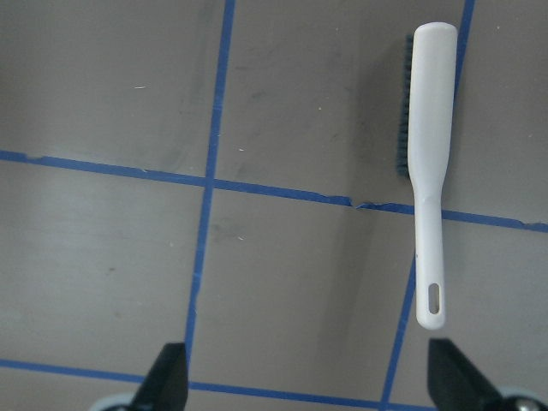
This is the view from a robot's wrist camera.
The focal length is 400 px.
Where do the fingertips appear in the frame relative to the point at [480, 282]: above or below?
In the frame, the fingertips are below the point at [480, 282].
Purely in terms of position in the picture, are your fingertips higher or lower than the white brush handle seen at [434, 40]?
The fingertips are lower in the picture.
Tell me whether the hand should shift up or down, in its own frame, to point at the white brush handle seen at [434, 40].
Move up.
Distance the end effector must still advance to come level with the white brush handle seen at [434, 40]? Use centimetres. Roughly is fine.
About 23 cm along the axis.
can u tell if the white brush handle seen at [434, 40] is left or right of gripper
Looks like right.
